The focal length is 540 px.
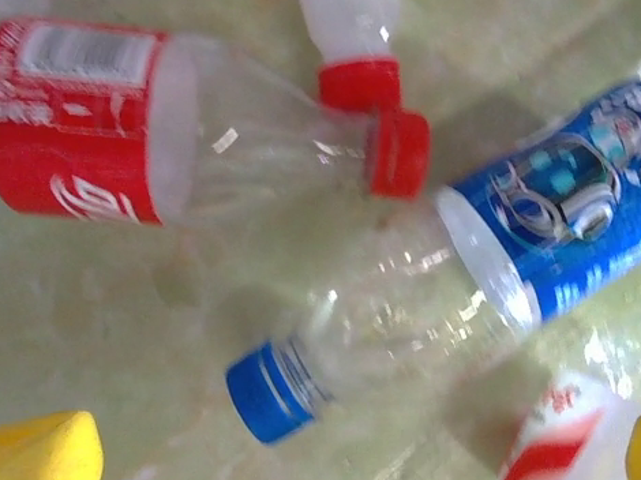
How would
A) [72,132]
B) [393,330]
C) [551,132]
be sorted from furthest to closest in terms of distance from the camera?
1. [393,330]
2. [551,132]
3. [72,132]

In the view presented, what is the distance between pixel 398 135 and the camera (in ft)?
0.552

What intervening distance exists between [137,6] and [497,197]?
0.156 meters

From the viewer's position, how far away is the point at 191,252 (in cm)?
20.9

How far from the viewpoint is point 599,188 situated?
0.512 feet

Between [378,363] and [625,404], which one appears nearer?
[625,404]

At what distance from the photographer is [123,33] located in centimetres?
15.8

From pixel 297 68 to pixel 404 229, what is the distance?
0.076m

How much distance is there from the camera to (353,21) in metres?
0.185

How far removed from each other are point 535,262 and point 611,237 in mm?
26

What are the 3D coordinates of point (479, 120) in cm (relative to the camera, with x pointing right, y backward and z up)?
(6.5, -21.5, 4.9)

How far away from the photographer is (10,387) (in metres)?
0.205

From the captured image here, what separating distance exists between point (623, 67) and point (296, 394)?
0.189 m

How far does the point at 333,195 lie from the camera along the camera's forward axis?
8.32 inches

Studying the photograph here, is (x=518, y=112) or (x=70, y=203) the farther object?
(x=518, y=112)

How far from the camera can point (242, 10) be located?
213mm

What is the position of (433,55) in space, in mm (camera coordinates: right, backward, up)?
(46, -215, 75)
